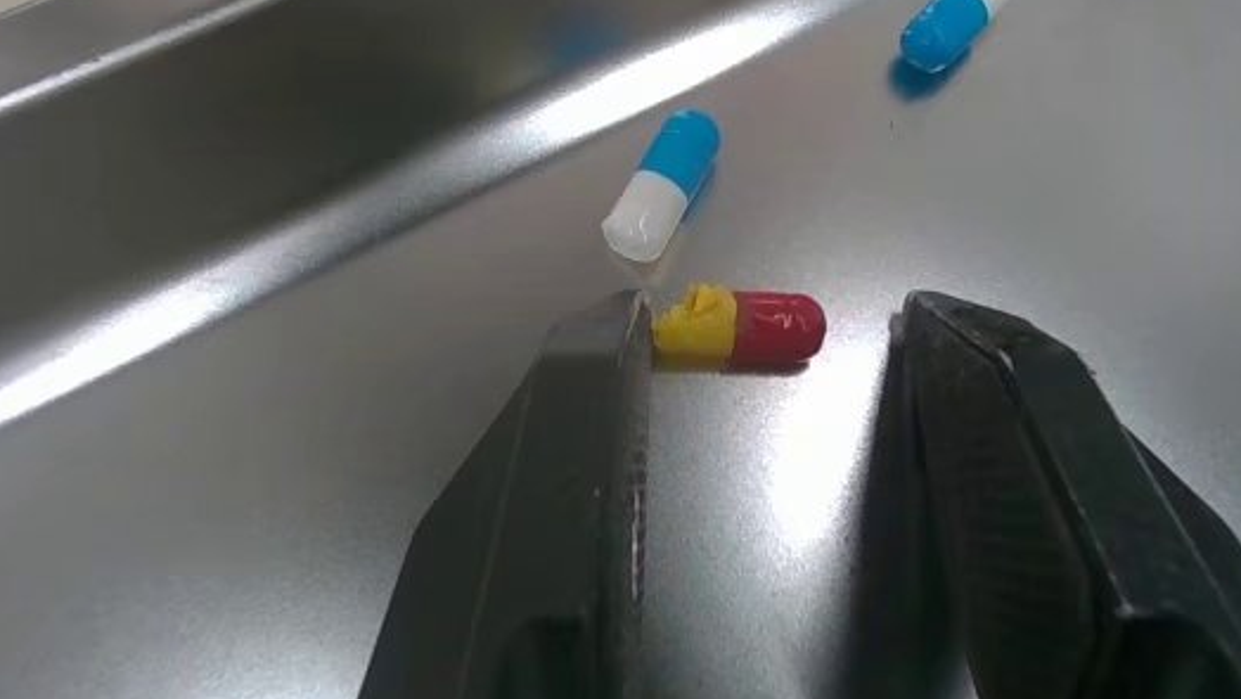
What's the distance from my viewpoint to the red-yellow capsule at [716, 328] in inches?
4.1
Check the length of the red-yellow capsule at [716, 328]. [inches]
0.7
